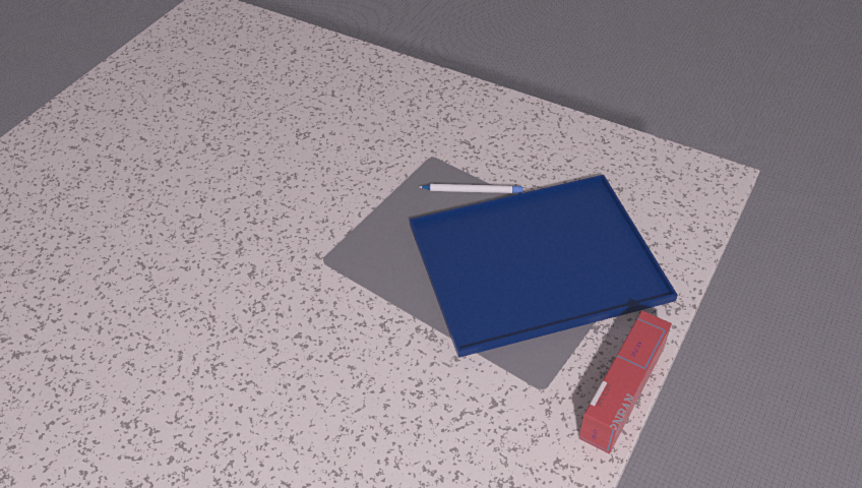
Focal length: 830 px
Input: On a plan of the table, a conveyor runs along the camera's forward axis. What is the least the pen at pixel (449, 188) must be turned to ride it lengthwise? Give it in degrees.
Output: 84
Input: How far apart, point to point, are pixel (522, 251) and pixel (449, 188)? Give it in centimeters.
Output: 12.3
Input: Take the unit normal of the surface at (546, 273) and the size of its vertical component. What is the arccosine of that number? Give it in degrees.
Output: 0
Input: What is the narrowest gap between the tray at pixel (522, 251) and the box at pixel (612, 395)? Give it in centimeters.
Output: 2.7
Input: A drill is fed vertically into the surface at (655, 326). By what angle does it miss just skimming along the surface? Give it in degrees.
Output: 90
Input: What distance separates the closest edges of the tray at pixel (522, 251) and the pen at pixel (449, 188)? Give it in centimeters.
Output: 0.7
